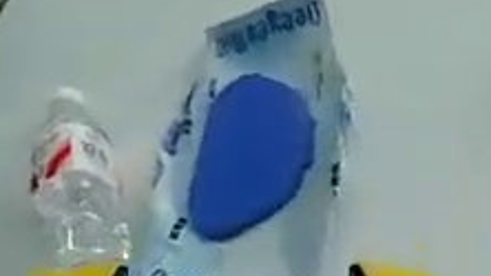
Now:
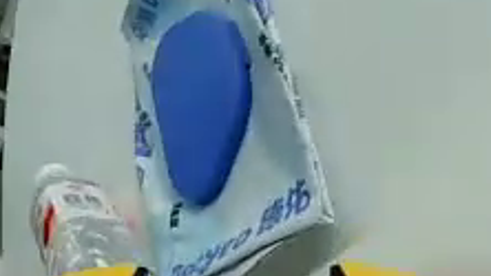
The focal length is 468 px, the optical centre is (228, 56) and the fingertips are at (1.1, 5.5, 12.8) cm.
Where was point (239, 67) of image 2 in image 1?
[299, 162]
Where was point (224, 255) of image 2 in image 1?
out of view
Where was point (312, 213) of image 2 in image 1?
out of view
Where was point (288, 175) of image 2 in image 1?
[292, 275]
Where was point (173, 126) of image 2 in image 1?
[212, 159]
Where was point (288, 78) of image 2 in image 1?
[337, 205]
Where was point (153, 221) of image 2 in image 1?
[153, 217]
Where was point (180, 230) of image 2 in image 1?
[176, 243]
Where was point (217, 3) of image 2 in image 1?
[309, 93]
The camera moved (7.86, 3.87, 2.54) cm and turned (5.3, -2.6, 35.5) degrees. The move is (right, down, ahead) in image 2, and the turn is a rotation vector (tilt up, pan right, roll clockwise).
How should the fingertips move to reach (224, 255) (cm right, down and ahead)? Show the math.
Match in image 1: out of view, so can't triangulate
Depth ≈ 17.2 cm
Right of the camera ≈ -0.2 cm
Down from the camera ≈ 7.8 cm
From the fingertips = (right, down, depth) - fingertips = (-0.2, 7.8, 17.2) - (1.1, 5.5, 12.8) = (-1.3, 2.3, 4.4) cm
Between the fingers? no
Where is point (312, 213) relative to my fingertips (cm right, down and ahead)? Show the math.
Match in image 1: out of view, so can't triangulate
Depth ≈ 14.8 cm
Right of the camera ≈ 2.8 cm
Down from the camera ≈ 5.2 cm
From the fingertips = (right, down, depth) - fingertips = (2.8, 5.2, 14.8) - (1.1, 5.5, 12.8) = (1.7, -0.3, 2.0) cm
Between the fingers? no
